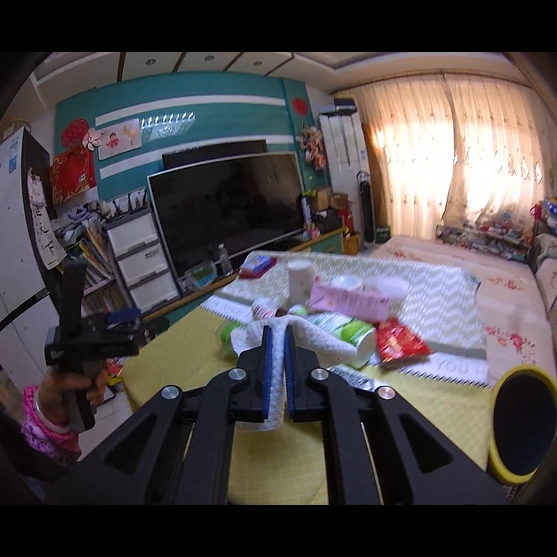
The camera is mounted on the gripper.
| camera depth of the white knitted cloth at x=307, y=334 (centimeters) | 14 |
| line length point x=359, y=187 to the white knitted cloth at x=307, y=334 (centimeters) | 250 |
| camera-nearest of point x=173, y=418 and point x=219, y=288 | point x=173, y=418 |
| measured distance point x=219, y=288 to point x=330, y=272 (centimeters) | 112 |
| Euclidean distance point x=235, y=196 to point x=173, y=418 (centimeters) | 184 |
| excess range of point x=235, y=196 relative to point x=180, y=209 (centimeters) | 27 |
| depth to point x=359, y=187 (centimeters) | 218 |
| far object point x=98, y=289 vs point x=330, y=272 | point x=98, y=289 |
